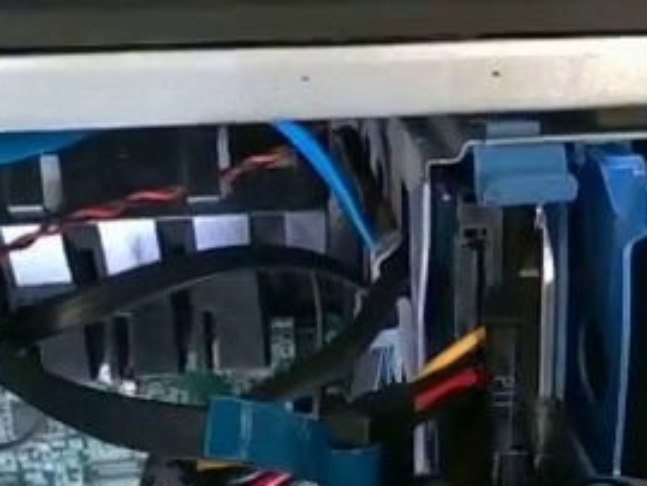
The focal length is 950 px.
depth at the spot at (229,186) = 8.3 in.
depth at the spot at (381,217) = 8.3 in.
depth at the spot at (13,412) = 12.7 in.
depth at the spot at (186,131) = 8.0 in.
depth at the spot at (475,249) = 6.7 in.
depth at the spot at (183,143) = 8.0 in.
